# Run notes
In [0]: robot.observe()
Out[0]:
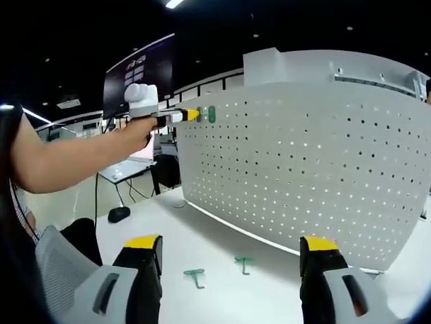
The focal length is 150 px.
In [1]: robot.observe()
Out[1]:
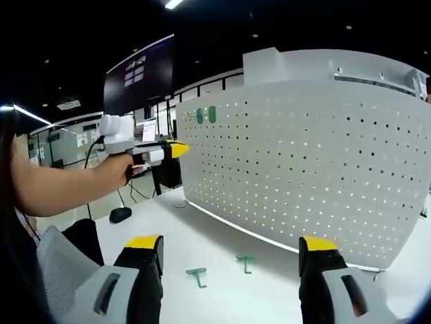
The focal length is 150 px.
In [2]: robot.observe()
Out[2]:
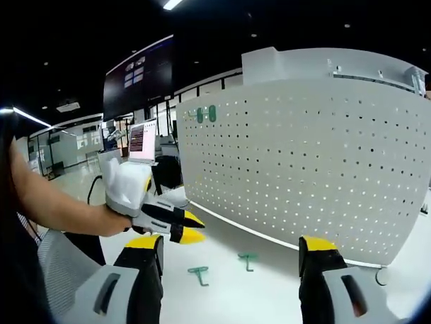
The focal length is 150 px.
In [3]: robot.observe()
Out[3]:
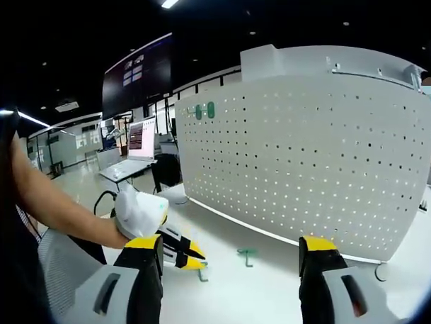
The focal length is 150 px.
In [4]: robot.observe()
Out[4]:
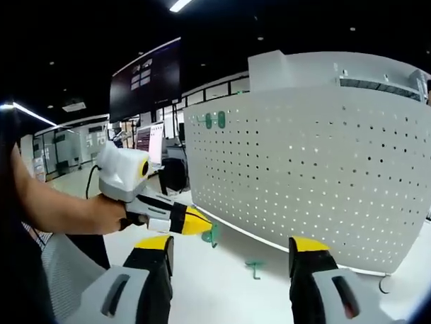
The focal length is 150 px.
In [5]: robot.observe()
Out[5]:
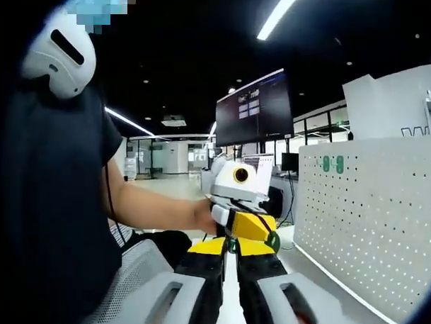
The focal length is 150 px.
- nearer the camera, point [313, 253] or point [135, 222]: point [135, 222]
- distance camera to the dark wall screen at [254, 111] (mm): 739
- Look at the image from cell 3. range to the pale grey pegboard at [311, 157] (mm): 230
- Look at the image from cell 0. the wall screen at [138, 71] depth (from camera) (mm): 598
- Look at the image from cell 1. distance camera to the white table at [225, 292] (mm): 202
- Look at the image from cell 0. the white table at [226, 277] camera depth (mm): 239
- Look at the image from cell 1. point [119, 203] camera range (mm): 2108
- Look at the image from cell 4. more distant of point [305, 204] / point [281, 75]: point [281, 75]
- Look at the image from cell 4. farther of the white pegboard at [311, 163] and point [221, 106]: point [221, 106]
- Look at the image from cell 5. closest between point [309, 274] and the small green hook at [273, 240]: small green hook at [273, 240]
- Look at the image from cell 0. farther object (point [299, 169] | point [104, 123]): point [104, 123]
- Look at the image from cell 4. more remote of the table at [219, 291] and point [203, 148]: point [203, 148]
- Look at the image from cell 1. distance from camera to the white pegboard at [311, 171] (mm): 228
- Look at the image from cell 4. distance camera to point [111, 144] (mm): 159
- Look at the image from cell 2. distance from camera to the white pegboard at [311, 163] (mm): 230
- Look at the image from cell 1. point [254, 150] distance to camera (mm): 308
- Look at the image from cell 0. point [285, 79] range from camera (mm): 2222
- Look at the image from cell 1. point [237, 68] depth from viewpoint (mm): 3349
